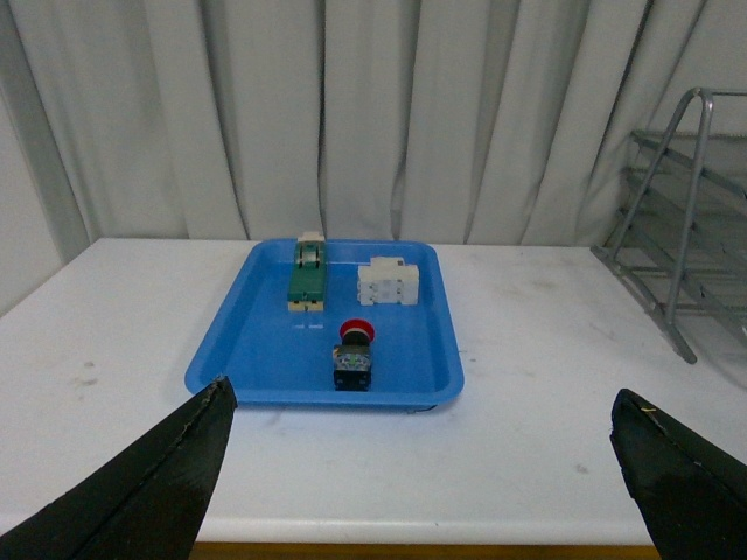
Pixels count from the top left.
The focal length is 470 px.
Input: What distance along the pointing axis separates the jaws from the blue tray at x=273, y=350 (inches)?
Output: 13.2 in
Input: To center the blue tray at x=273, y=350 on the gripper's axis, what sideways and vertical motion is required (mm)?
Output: left: 118 mm; down: 249 mm
